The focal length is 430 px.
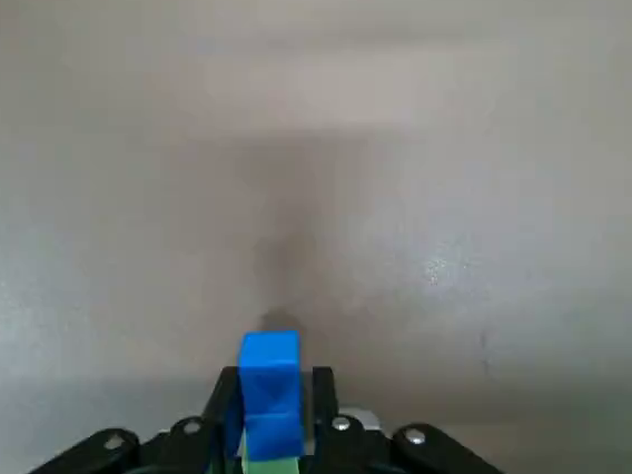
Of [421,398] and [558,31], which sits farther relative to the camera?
[421,398]

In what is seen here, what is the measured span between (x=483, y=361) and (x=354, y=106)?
4.44 inches

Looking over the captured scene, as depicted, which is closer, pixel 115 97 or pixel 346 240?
pixel 115 97

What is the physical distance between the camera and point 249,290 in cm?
15.5

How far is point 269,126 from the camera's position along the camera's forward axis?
13.8 cm

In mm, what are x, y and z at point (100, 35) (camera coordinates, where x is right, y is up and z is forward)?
(-64, 60, 126)

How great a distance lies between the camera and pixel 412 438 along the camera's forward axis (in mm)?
102

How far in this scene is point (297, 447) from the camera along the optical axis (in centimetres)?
13.7

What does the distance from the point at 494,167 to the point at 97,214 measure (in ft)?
0.45

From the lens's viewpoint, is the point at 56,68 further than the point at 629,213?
No

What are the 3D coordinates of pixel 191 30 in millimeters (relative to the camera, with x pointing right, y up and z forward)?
(-37, 62, 128)

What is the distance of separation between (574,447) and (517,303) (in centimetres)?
8.1

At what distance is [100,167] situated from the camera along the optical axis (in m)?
0.14

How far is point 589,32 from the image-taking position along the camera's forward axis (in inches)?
5.48

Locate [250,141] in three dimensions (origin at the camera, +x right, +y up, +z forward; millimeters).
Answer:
(-21, 31, 139)

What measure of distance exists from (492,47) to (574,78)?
0.03m

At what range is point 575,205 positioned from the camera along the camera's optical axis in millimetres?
157

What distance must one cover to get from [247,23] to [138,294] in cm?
9.7

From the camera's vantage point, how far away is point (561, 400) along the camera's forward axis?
0.18 metres

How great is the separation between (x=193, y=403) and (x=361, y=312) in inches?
2.94

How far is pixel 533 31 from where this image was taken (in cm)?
13.8
